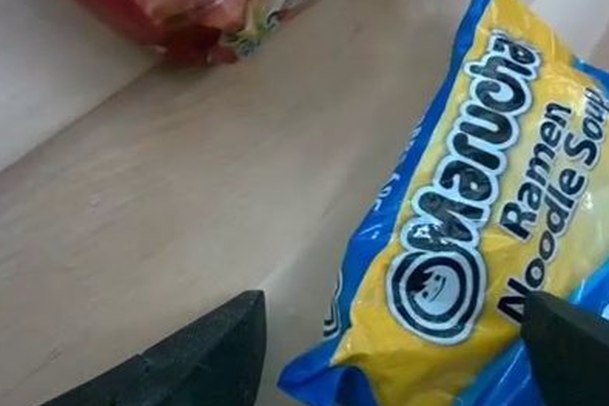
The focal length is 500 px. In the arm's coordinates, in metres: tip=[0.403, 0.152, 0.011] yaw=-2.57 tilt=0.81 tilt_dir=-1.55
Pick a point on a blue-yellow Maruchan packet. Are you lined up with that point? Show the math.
Blue-yellow Maruchan packet: at (531, 252)
Spot straight below the gripper: (397, 312)
Error right in the image ~ 0.016 m
Error up in the image ~ 0.010 m
Image right, in the arm's axes = (cos(yaw), sin(yaw)) = (cos(-2.57), sin(-2.57)) = (-0.841, -0.541)
Image up, in the arm's axes = (-sin(yaw), cos(yaw)) = (0.541, -0.841)
Move = error right * image right + error up * image up = 0.016 * (-0.841, -0.541) + 0.010 * (0.541, -0.841) = (-0.008, -0.017) m
New position = tip + move = (0.403, 0.152) + (-0.008, -0.017) = (0.395, 0.135) m
Length of the move = sqrt((-0.008)**2 + (-0.017)**2) = 0.019 m
Lined up (within 0.02 m)? 0.019 < 0.02, so yes
